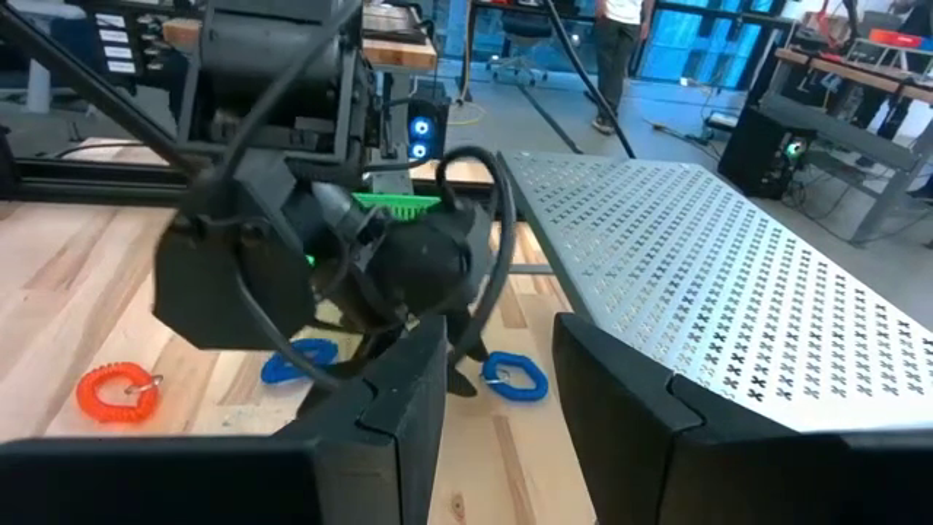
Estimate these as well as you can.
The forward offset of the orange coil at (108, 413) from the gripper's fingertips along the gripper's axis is 161 mm.
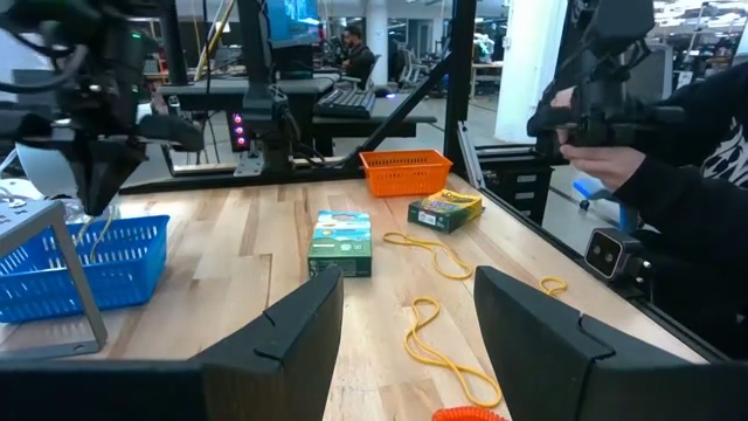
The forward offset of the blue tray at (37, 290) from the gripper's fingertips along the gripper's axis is 202 mm.
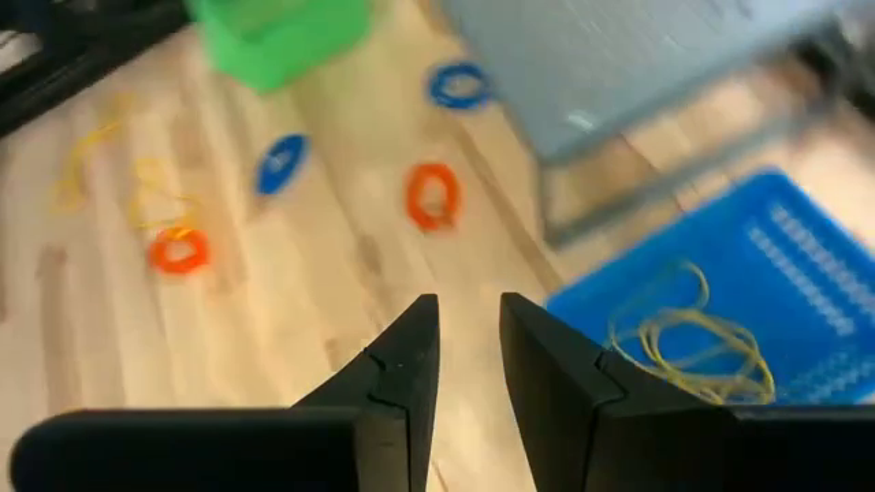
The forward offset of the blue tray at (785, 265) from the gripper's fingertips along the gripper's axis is 148 mm.
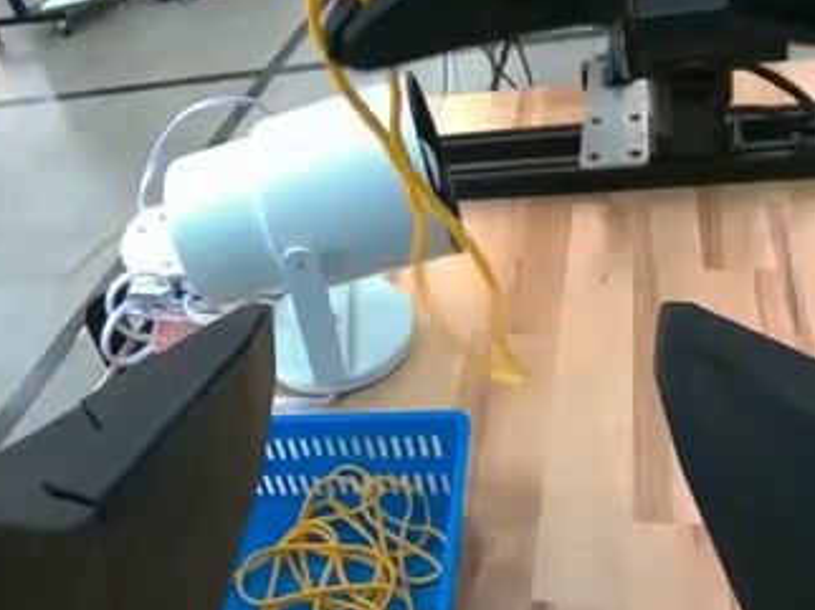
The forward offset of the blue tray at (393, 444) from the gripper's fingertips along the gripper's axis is 247 mm.
